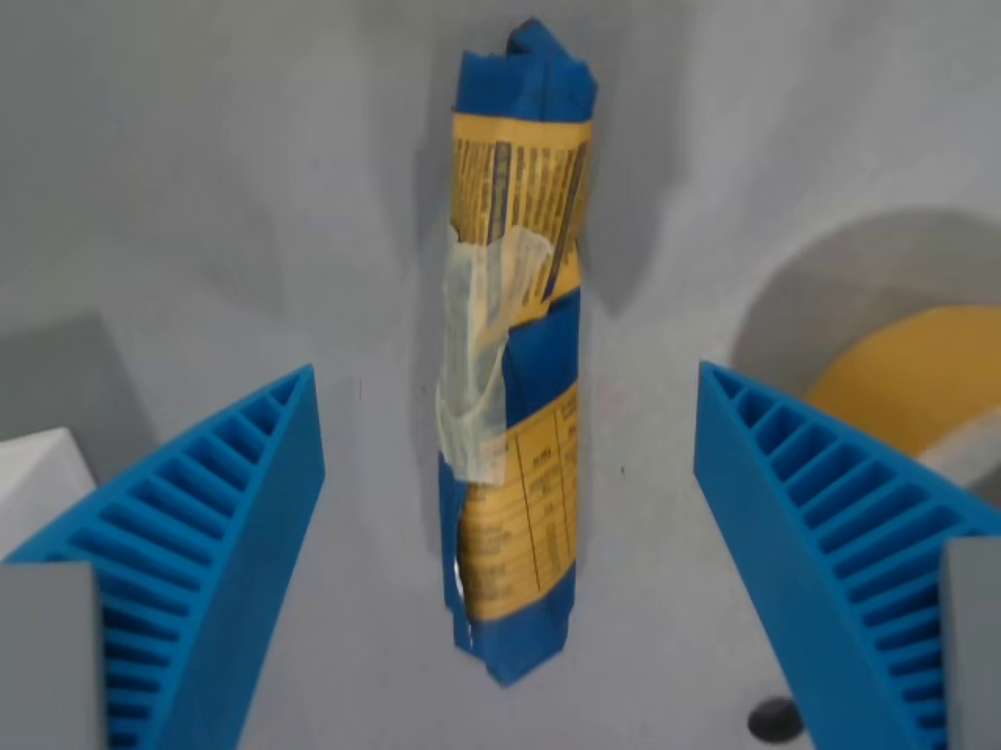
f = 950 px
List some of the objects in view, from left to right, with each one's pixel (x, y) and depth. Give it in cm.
1. blue and yellow wrapper: [523, 114]; 18.2 cm
2. small black object: [776, 719]; 28.5 cm
3. yellow round object: [917, 380]; 21.3 cm

